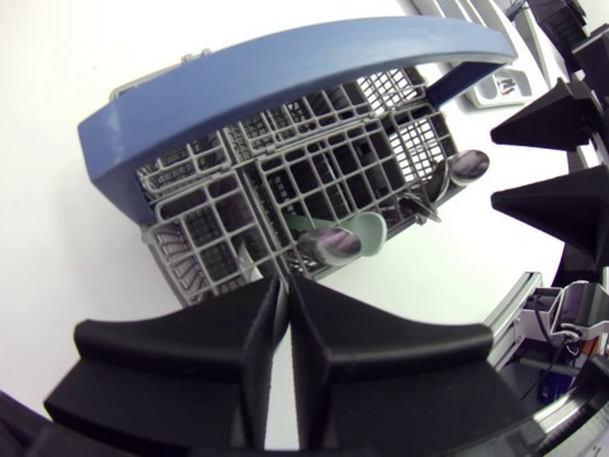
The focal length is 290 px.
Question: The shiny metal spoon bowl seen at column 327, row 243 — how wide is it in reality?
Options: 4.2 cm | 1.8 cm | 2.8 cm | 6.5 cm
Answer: 1.8 cm

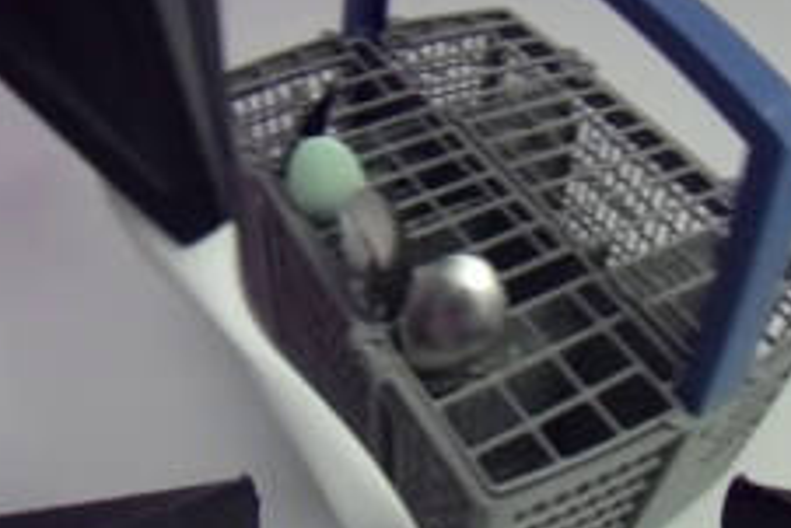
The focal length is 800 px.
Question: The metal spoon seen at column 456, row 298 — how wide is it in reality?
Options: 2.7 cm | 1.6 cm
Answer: 2.7 cm

